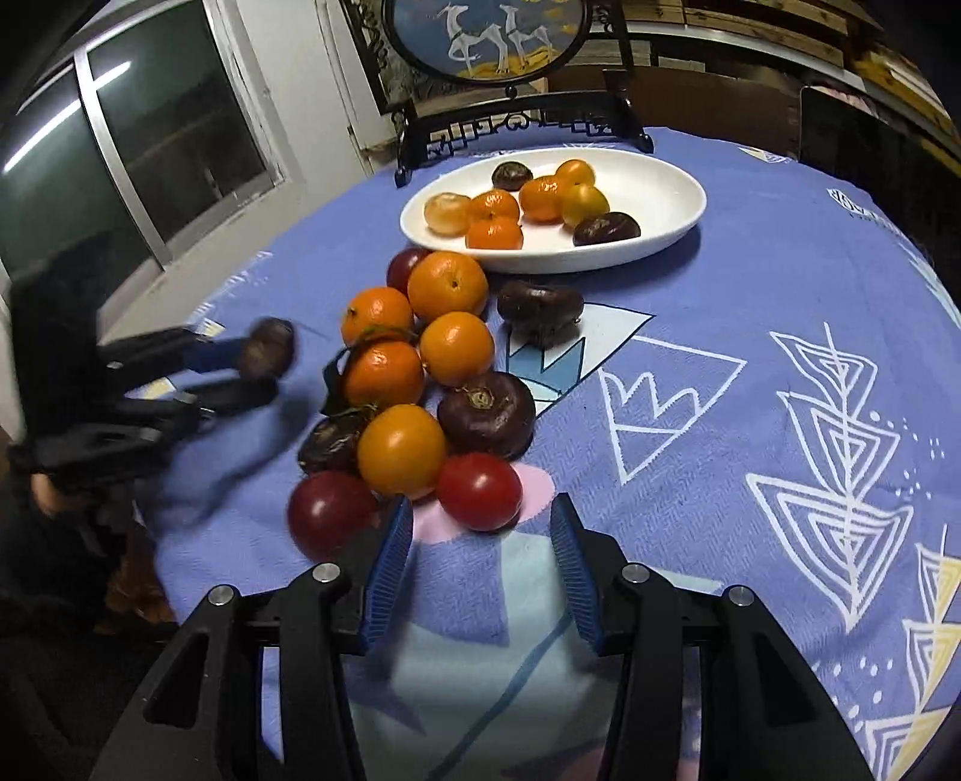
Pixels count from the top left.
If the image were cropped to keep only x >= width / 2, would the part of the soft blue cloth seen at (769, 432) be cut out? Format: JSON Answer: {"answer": "no"}
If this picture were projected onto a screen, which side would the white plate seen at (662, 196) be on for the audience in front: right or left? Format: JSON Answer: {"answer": "right"}
